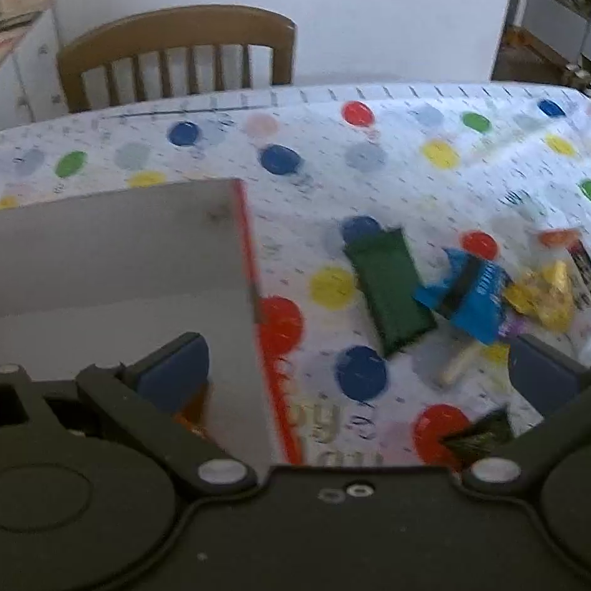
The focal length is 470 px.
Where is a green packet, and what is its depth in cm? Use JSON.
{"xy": [390, 292], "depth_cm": 33.1}
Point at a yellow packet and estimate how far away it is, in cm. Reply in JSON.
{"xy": [543, 298], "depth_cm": 33.9}
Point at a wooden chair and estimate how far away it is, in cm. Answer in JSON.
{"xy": [184, 27], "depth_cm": 72.5}
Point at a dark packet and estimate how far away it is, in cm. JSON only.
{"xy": [480, 435], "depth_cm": 26.1}
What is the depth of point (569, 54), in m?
2.444
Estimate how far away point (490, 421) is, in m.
0.264
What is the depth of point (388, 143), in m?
0.514
